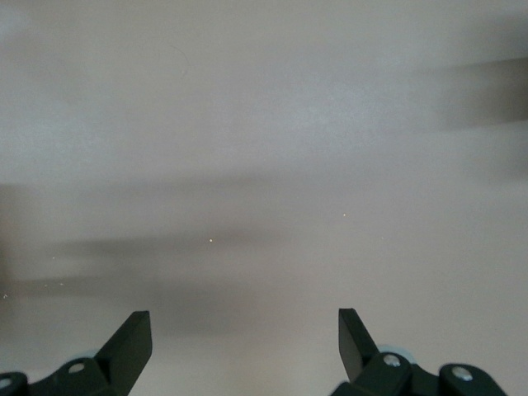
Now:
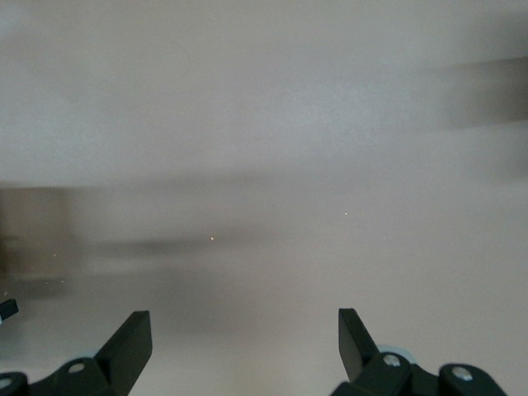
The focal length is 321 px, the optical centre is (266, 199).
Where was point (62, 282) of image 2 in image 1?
[61, 285]
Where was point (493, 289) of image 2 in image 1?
[492, 290]
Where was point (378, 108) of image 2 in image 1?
[375, 109]
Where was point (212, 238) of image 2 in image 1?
[211, 240]
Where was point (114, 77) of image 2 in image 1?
[112, 80]
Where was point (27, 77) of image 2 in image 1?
[26, 80]
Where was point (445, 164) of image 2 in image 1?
[443, 165]
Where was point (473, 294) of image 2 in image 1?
[472, 295]
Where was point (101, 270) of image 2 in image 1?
[100, 272]
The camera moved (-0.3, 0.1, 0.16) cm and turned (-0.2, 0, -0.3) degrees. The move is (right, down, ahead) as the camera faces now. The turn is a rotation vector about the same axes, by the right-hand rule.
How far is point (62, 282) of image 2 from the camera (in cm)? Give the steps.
In image 1: (61, 285)
Lens distortion: small
Corrected for the turn = (61, 285) rotated by (0.2, 0, 0.3) degrees = (61, 283)
Shift in x = 61 − 62 = -1 px, too small to triangulate
Estimated depth ≈ 62.2 cm
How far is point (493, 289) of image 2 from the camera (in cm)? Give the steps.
In image 1: (492, 290)
Lens distortion: small
Corrected for the turn = (492, 290) rotated by (0.2, 0, 0.3) degrees = (491, 290)
Shift in x = 491 − 493 = -2 px, too small to triangulate
Estimated depth ≈ 57.4 cm
